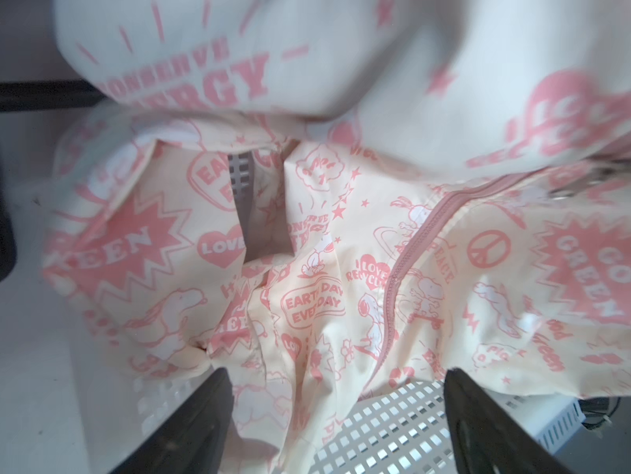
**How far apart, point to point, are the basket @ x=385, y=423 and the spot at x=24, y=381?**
29.8 cm.

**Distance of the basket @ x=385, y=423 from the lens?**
26.8 cm.

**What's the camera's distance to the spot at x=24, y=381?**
20.8 cm.

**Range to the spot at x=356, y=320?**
22.0 cm.

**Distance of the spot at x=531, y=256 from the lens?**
16.3 cm.

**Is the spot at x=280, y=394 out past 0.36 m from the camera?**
No.

